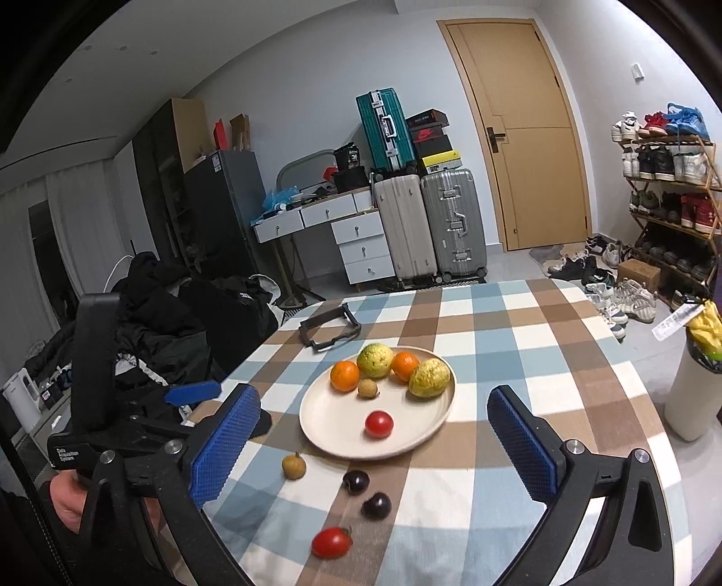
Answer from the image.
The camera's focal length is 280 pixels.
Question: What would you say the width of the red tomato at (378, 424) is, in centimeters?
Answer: Approx. 3.3 centimeters.

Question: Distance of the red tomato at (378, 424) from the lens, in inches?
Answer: Approx. 11.6 inches.

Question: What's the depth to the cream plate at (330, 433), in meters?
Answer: Approx. 0.326 meters.

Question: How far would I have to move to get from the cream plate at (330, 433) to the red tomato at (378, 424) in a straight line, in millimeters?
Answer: Approx. 74 millimeters.

